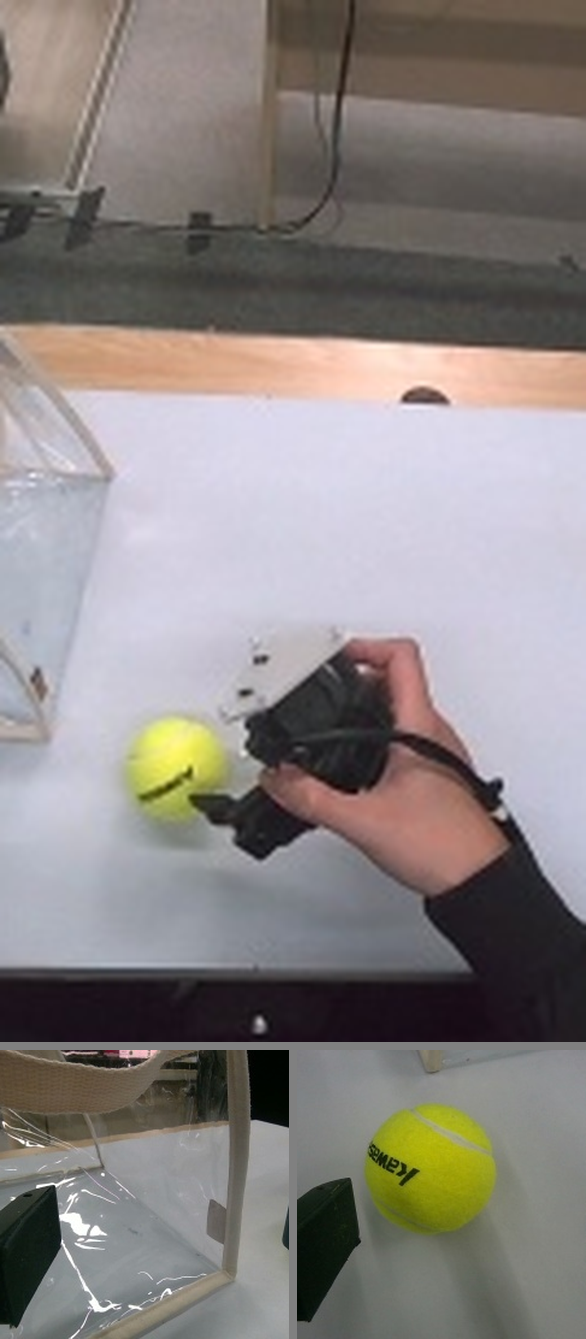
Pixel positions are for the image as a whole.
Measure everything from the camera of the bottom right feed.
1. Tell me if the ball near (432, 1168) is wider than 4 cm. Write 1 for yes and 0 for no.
1
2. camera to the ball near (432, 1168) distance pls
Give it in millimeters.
110 mm
